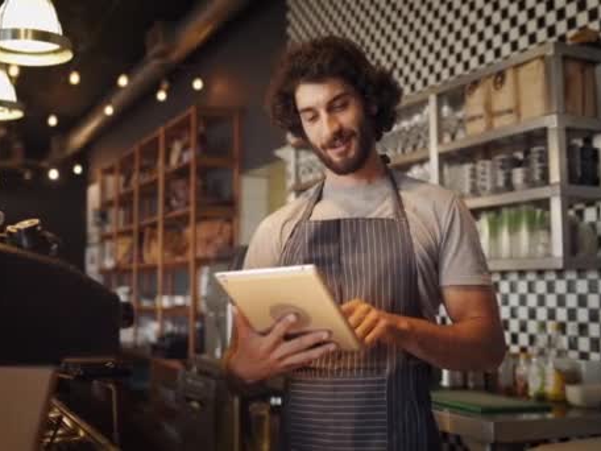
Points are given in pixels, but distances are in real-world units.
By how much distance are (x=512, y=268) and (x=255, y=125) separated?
3388mm

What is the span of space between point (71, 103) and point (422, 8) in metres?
7.17

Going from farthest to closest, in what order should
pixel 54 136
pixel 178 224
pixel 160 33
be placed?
pixel 54 136 > pixel 178 224 > pixel 160 33

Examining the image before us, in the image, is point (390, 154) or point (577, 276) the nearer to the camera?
point (577, 276)

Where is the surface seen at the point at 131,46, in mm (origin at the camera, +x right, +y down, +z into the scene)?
(-1700, -1792, 8114)

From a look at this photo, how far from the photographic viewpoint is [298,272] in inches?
55.7

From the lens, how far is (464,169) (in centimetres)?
348

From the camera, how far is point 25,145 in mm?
13231

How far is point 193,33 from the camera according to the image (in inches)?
236

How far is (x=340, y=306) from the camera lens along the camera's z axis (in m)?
1.54

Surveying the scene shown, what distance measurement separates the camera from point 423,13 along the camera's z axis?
4132 millimetres

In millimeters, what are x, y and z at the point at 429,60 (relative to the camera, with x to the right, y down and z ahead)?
(644, -829, 4070)

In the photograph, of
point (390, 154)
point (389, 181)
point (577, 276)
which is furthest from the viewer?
point (390, 154)

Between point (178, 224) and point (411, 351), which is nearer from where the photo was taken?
point (411, 351)

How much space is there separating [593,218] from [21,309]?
2534 mm

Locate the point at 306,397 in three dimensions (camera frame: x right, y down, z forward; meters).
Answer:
(0.01, 0.41, 1.92)

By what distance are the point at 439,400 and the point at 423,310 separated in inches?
52.0

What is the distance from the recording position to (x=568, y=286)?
323 centimetres

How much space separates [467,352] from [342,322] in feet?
1.21

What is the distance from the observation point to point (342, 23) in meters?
4.97

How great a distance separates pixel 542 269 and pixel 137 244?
21.2 ft

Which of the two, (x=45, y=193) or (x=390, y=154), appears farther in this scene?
(x=45, y=193)

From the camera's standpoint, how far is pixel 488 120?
330 centimetres
